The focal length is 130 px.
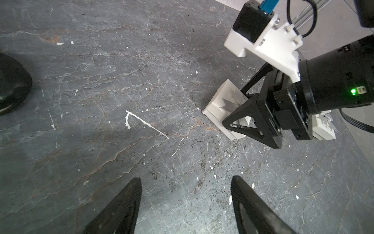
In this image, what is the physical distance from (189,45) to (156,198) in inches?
10.86

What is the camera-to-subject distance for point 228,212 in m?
0.186

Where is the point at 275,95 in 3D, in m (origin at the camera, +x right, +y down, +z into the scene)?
(0.093, -0.016, 0.137)

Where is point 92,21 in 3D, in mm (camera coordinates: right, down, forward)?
(-153, -139, 213)

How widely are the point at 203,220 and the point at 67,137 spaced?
187 millimetres

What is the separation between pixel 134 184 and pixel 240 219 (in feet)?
0.233

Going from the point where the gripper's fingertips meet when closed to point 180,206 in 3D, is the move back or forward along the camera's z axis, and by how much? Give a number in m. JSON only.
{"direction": "forward", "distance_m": 0.069}

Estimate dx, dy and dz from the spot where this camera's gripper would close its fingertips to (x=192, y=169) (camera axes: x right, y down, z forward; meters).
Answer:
(0.008, 0.027, 0.093)

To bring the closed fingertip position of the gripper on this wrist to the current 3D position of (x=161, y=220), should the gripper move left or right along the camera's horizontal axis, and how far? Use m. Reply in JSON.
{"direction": "left", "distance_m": 0.029}

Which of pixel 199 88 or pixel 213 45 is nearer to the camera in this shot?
pixel 199 88

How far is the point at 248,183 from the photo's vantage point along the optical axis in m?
0.218

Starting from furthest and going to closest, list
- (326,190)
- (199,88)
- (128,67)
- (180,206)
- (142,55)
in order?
(326,190) > (199,88) > (142,55) > (128,67) > (180,206)

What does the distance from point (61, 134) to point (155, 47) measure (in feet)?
0.621

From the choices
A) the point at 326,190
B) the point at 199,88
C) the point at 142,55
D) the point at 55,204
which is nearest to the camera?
the point at 55,204

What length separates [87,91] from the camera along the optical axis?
170mm

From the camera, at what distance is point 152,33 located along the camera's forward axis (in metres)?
0.258

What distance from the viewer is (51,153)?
134mm

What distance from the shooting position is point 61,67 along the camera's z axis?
0.169 m

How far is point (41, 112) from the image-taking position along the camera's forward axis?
14.3 cm

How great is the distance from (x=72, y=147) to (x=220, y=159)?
0.198 m

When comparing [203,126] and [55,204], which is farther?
[203,126]

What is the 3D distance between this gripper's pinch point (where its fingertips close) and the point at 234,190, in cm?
3.4

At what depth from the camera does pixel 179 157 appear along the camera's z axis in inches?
7.38

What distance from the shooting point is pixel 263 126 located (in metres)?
0.150

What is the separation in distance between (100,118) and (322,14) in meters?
0.936

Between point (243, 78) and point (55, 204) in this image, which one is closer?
point (55, 204)

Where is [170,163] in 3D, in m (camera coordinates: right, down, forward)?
(-0.022, 0.066, 0.180)
